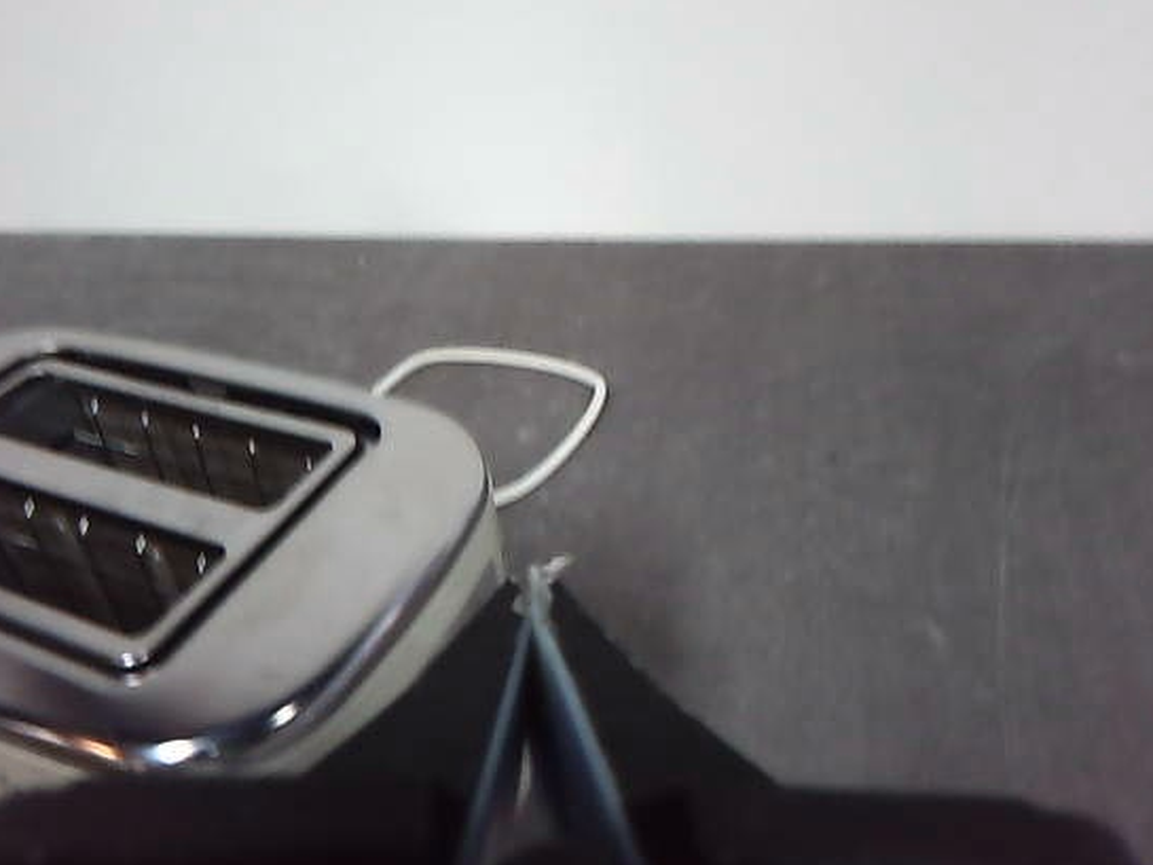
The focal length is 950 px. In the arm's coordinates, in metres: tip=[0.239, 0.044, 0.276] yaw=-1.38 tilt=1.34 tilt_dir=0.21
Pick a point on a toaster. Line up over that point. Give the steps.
Toaster: pixel (174, 525)
Spot straight below the gripper: below the picture
Gap right in the picture ≈ -0.119 m
Gap up in the picture ≈ 0.124 m
Picture right, in the arm's axes = (cos(yaw), sin(yaw)) = (cos(-1.38), sin(-1.38)) = (0.190, -0.982)
Picture up, in the arm's axes = (-sin(yaw), cos(yaw)) = (0.982, 0.190)
Move = gap right × picture right + gap up × picture up = -0.119 × (0.190, -0.982) + 0.124 × (0.982, 0.190) = (0.099, 0.140) m
New position = tip + move = (0.239, 0.044) + (0.099, 0.140) = (0.338, 0.184) m
Distance to move = √(0.099² + 0.140²) = 0.171 m
Already lined up (within 0.02 m)? 0.171 ≥ 0.02, so no
